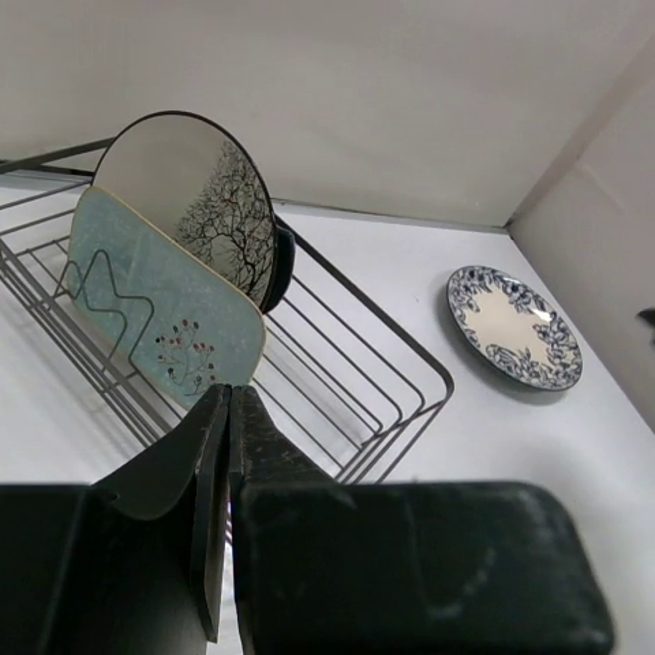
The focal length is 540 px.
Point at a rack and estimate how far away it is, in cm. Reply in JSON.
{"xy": [351, 388], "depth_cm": 58.0}
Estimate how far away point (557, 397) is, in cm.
70.3
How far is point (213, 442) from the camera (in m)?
0.099
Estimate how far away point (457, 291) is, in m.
0.752
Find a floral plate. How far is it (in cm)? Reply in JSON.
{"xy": [502, 317], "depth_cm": 76.5}
